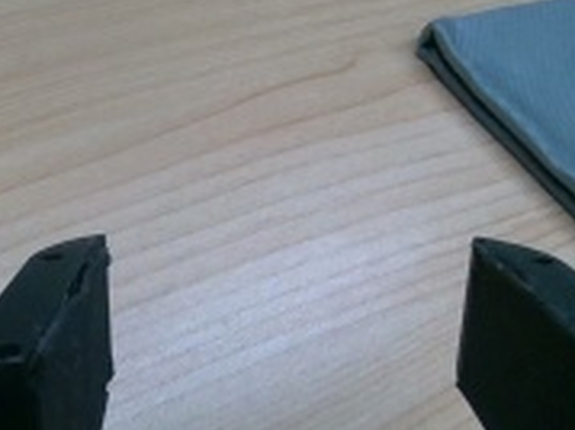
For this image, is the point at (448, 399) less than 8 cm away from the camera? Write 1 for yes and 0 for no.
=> 0
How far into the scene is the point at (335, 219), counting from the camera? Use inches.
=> Approx. 7.2 in.
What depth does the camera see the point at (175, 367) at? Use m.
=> Approx. 0.145 m.
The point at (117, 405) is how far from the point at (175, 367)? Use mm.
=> Approx. 15 mm.
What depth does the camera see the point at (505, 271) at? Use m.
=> Approx. 0.091 m.
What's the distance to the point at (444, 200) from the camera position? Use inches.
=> Approx. 7.7 in.
